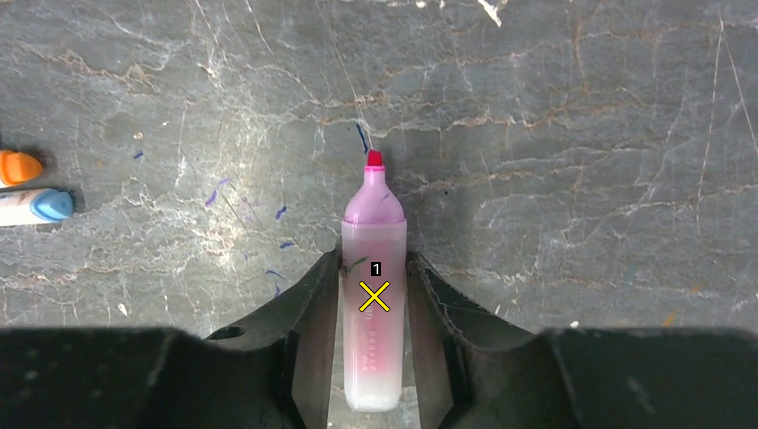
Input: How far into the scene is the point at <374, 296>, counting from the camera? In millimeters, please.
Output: 139
